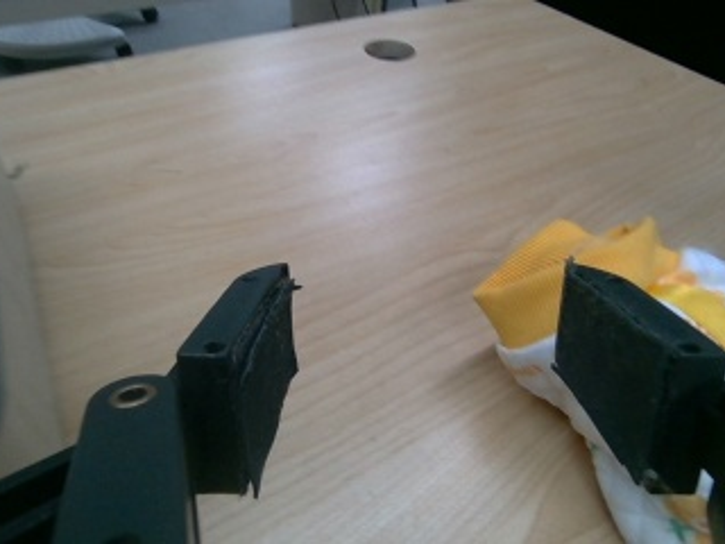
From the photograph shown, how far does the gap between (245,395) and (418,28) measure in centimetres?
52.3

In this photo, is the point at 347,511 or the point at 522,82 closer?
the point at 347,511

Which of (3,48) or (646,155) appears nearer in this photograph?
(646,155)

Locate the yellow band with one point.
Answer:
(540, 273)

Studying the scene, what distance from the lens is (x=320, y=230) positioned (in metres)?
0.289

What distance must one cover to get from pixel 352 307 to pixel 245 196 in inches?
4.35

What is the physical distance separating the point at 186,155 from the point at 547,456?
11.19 inches

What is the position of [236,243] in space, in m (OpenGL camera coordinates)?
(-0.070, 0.016, -0.278)

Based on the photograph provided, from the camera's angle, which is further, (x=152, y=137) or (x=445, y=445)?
(x=152, y=137)

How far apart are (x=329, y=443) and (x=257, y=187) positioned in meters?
0.177

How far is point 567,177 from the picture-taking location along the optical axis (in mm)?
336

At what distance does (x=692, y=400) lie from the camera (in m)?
0.068

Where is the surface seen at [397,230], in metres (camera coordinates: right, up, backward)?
(0.021, 0.025, -0.292)

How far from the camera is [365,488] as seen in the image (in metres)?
0.189

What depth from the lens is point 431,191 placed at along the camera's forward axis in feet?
1.045

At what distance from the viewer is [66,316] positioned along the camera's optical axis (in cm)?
23.9

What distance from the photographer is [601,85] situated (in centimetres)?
44.0

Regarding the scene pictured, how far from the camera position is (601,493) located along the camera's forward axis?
190mm
